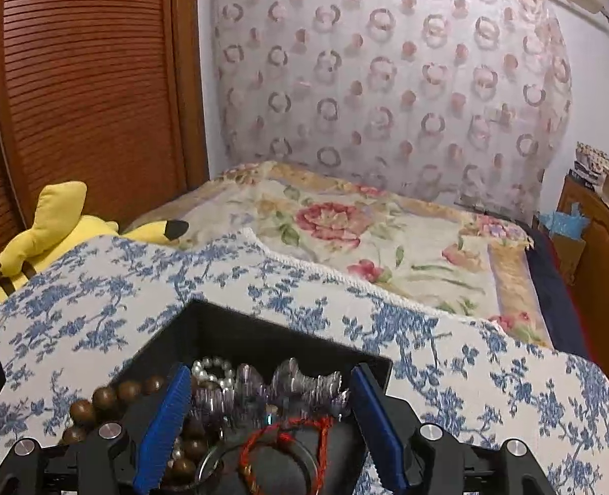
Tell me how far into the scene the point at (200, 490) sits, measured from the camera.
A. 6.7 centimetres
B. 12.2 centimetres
B
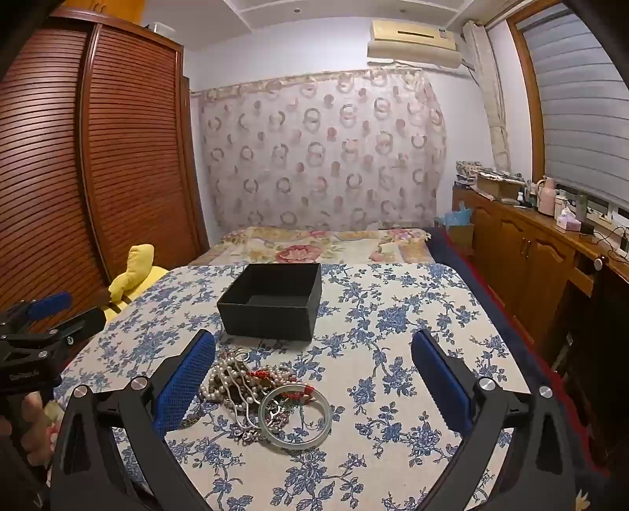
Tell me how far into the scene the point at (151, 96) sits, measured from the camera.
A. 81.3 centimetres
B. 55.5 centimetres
A
